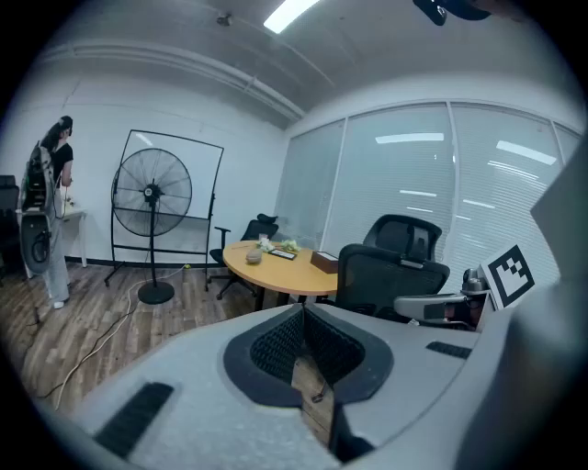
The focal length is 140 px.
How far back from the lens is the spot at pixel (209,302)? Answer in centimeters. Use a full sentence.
The spot at pixel (209,302) sits 124 centimeters from the camera.

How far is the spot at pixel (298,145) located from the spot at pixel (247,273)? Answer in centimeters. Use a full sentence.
The segment joining the spot at pixel (298,145) and the spot at pixel (247,273) has a length of 205 centimeters.

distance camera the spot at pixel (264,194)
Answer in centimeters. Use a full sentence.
Relative to the camera, the spot at pixel (264,194) sits at a depth of 222 centimeters.

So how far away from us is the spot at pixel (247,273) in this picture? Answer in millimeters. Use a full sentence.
In camera coordinates, the spot at pixel (247,273) has a depth of 641 millimeters.

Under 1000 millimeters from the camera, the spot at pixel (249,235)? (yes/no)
No

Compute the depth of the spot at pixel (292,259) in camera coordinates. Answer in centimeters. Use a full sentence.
In camera coordinates, the spot at pixel (292,259) has a depth of 101 centimeters.

